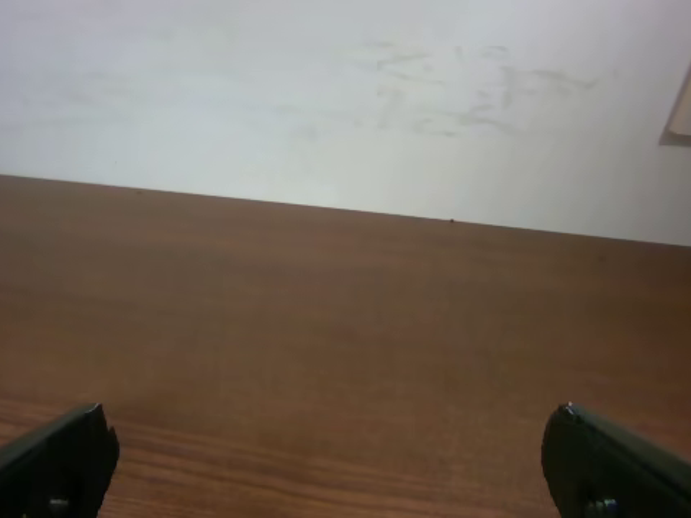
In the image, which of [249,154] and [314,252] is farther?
[249,154]

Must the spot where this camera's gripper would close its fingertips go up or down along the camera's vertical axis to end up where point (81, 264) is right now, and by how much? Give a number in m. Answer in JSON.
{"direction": "up", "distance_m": 0.029}

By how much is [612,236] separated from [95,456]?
0.683m

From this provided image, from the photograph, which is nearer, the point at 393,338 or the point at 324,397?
the point at 324,397

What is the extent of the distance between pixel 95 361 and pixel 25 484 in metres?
0.312

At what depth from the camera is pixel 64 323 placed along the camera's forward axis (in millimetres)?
377

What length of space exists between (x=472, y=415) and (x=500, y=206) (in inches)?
14.07

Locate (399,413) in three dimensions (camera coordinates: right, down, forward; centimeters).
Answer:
(3.8, 10.8, 32.8)

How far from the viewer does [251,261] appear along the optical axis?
49.2cm

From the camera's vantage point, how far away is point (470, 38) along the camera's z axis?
533mm

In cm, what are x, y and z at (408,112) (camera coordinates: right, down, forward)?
(7.6, -17.9, 57.3)

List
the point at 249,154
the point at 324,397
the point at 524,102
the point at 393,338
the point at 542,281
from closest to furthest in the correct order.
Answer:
1. the point at 324,397
2. the point at 393,338
3. the point at 542,281
4. the point at 524,102
5. the point at 249,154

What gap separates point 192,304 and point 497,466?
0.909 feet

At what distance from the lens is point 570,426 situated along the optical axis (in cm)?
8.7

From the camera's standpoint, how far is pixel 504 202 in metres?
0.618

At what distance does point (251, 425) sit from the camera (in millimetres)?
306

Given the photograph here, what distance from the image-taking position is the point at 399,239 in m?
0.568

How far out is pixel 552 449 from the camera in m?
0.094

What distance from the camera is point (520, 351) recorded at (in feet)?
1.318

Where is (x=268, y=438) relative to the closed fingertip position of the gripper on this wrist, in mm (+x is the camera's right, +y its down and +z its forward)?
(-46, 81, 204)

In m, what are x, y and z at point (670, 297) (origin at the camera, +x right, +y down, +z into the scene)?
(0.344, 0.040, 0.505)

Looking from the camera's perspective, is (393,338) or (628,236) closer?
(393,338)

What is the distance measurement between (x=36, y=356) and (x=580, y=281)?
0.523 meters

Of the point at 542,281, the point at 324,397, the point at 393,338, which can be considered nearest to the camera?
the point at 324,397

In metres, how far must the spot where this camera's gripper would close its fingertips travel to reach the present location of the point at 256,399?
0.247

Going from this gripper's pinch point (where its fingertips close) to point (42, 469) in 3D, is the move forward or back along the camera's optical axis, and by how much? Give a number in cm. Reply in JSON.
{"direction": "back", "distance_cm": 2.3}

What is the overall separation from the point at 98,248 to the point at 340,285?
0.262 metres
